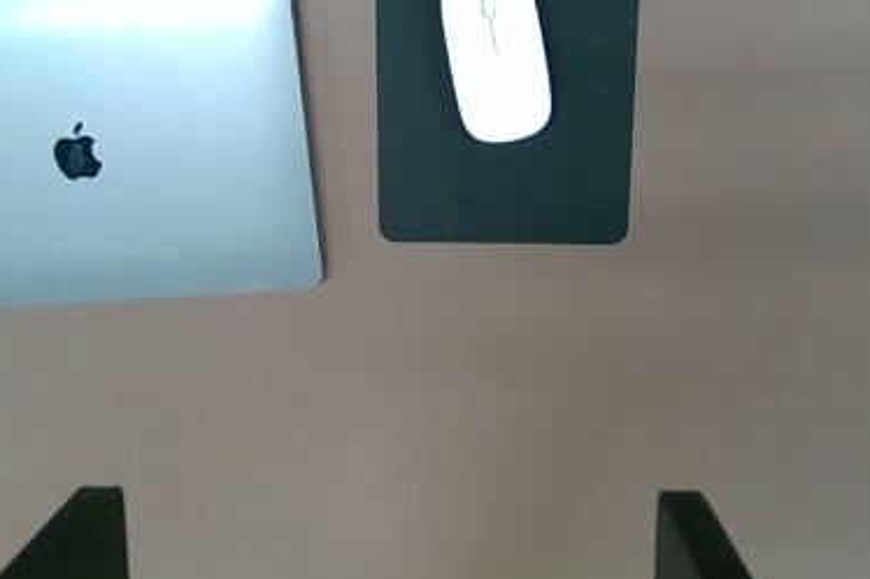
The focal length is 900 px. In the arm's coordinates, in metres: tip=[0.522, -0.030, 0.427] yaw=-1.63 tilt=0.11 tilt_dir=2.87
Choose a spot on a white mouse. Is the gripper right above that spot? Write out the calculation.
White mouse: at (489, 10)
Where the gripper would land: (446, 160)
Offset right in the picture ≈ 0.027 m
Offset up in the picture ≈ 0.095 m
Picture right, in the arm's axes = (cos(yaw), sin(yaw)) = (cos(-1.63), sin(-1.63)) = (-0.059, -0.998)
Picture up, in the arm's axes = (-sin(yaw), cos(yaw)) = (0.998, -0.059)
Move = offset right × picture right + offset up × picture up = 0.027 × (-0.059, -0.998) + 0.095 × (0.998, -0.059) = (0.093, -0.033) m
New position = tip + move = (0.522, -0.030) + (0.093, -0.033) = (0.615, -0.063) m
Length of the move = √(0.093² + (-0.033)²) = 0.099 m
Lined up (within 0.02 m)? 0.099 ≥ 0.02, so no
